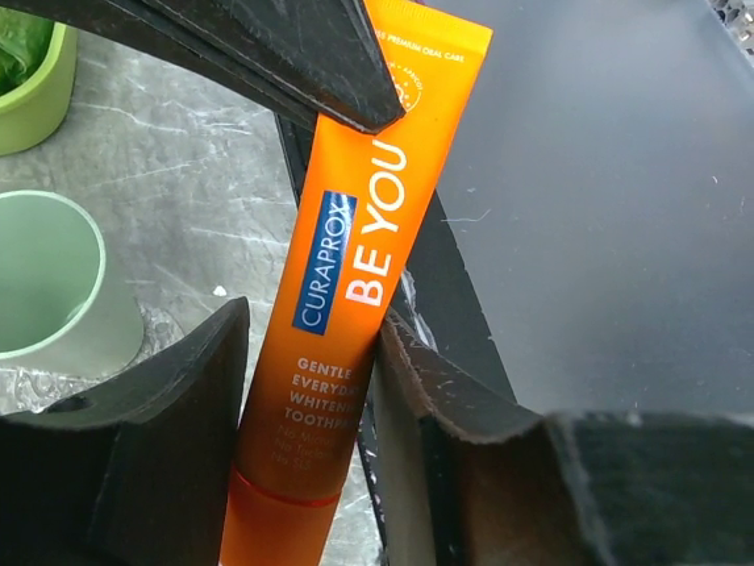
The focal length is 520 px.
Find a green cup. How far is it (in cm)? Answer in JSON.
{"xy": [21, 286], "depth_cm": 31.1}
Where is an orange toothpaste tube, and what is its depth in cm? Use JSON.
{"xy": [369, 184], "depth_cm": 11.8}
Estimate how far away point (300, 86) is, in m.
0.109
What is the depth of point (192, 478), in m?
0.082
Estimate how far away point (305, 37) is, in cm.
10.5
